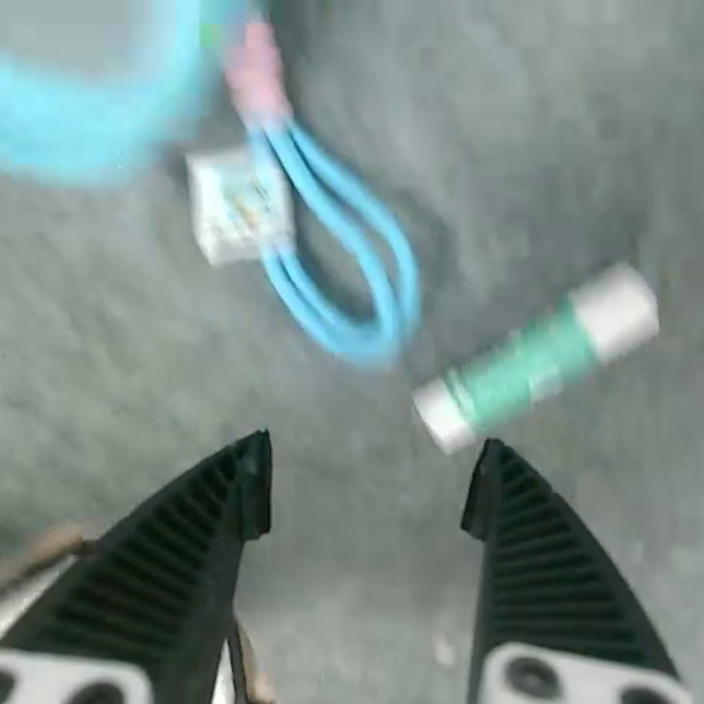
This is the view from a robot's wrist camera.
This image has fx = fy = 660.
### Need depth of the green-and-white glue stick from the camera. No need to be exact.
9 inches.

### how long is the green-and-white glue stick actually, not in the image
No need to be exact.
4 inches.

